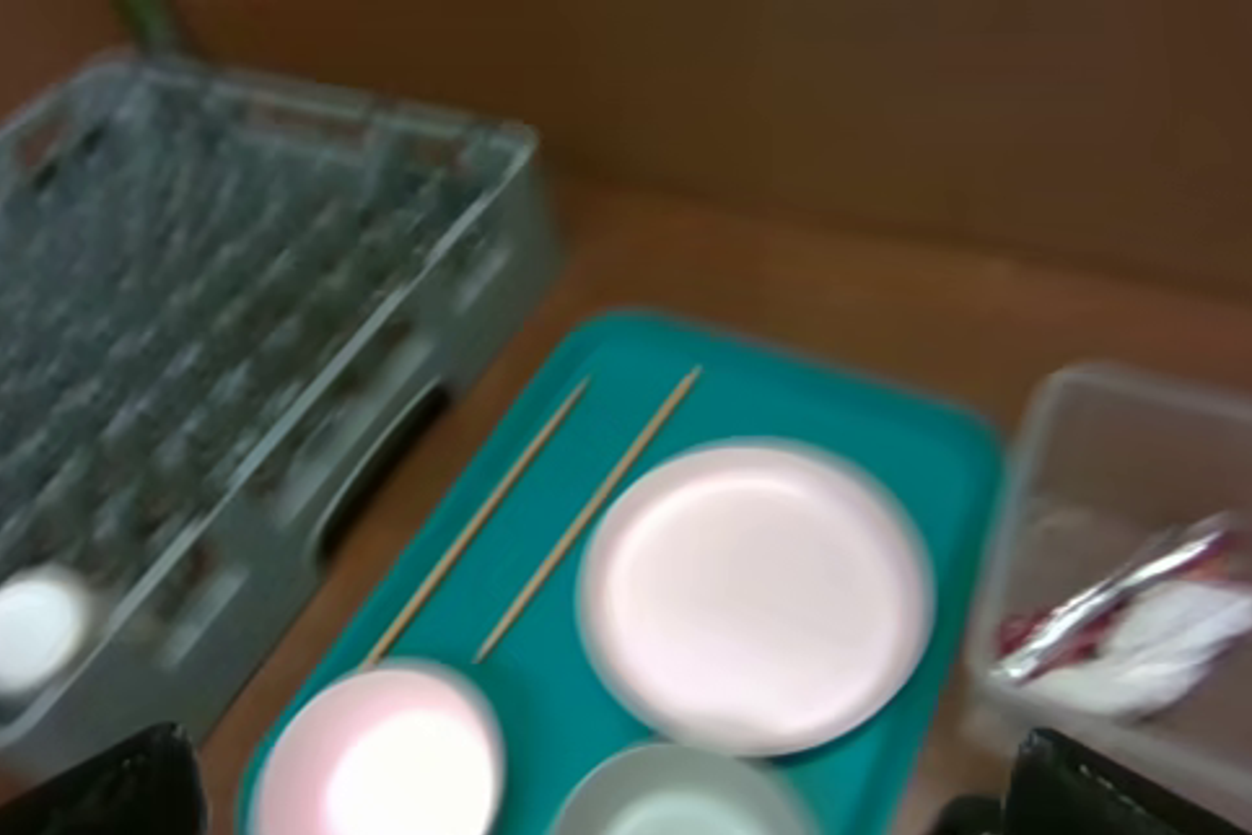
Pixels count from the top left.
* **the plate seen at (753,582) camera depth (millimeters):** 478
* **the white bowl seen at (379,789)-the teal tray closer to camera:** white bowl
* **the plate seen at (753,582) measured width (millimeters):** 187
